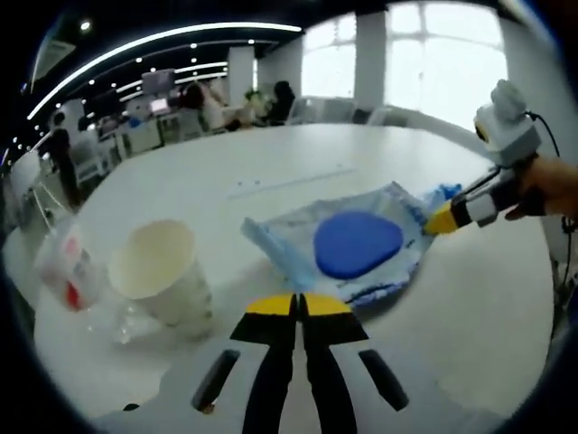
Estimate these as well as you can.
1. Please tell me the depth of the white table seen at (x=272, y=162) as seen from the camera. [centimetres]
Roughly 44.0 centimetres.
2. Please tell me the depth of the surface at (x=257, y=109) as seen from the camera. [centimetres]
Roughly 273.4 centimetres.
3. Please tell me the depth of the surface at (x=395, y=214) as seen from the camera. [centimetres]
Roughly 20.7 centimetres.
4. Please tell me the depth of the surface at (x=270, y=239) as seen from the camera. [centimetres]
Roughly 15.0 centimetres.
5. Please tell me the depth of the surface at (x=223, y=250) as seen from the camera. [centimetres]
Roughly 20.5 centimetres.
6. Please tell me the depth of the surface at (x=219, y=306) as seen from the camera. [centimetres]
Roughly 14.6 centimetres.
